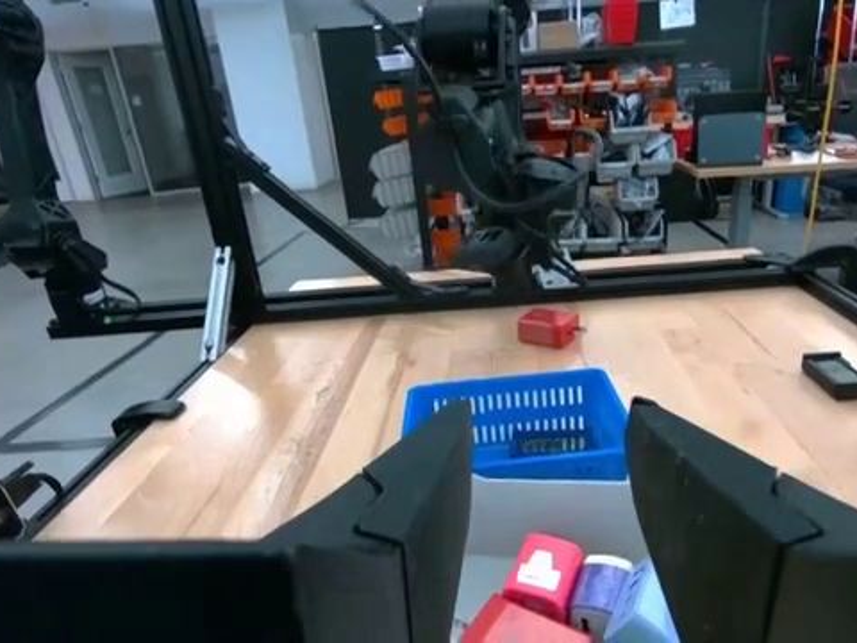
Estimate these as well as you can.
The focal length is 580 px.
Input: How far into the scene is the red charger block located at (550, 559), counting from the camera, in centimeters?
Output: ~29.8 centimeters
Input: What translation, sideways and vertical only, points the jaws at the red charger block located at (550, 559), in centimeters?
Output: 2.0 centimeters to the right and 16.3 centimeters down
Input: Is the blue basket located at (543, 408) beyond where the jaws end up after a 60 centimeters advance along their pointing direction? True or false?
Output: false
